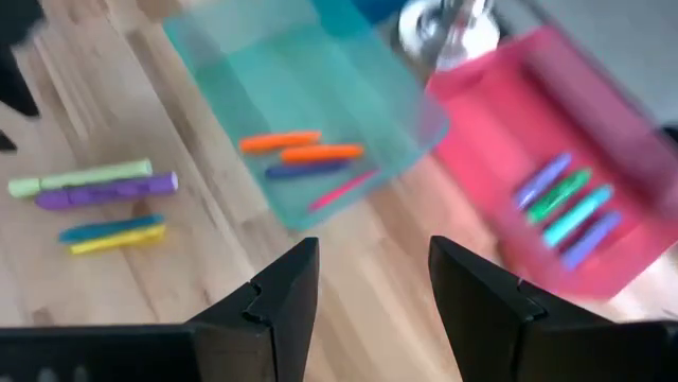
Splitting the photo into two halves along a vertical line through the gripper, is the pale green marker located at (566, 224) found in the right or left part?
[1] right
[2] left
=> [1]
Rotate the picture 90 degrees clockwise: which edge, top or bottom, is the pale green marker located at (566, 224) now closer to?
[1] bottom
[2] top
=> [1]
